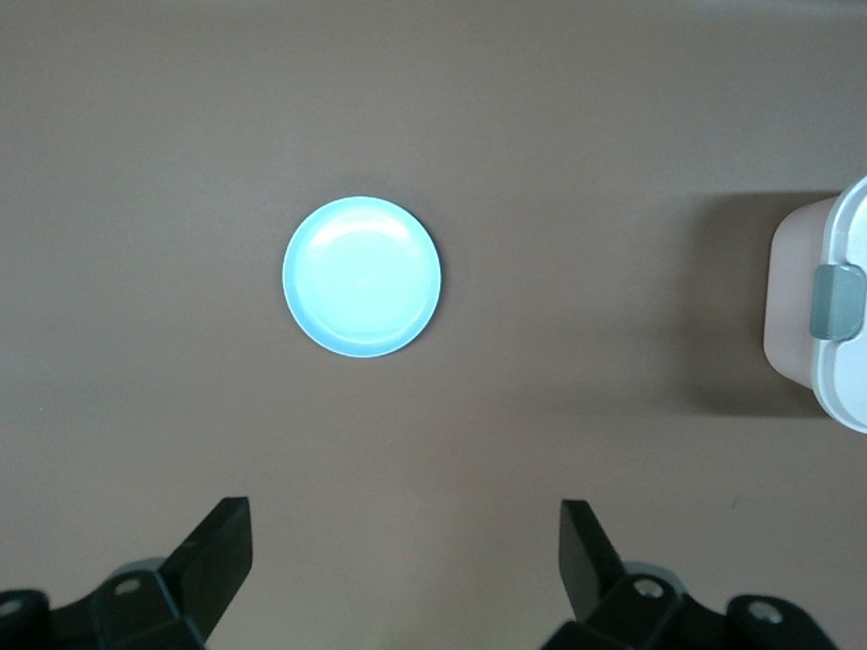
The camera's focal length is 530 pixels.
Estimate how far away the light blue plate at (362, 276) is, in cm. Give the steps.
Real span ≈ 18.6 cm
Edge pixels: (362, 197), (362, 356)
Span in the image = 356 - 197 = 159 px
Distance = focal length * real span / span in the image = 530 * 18.6 / 159 = 62.0 cm
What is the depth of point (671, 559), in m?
0.647
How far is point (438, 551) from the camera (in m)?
0.665
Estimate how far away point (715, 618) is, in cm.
10.4
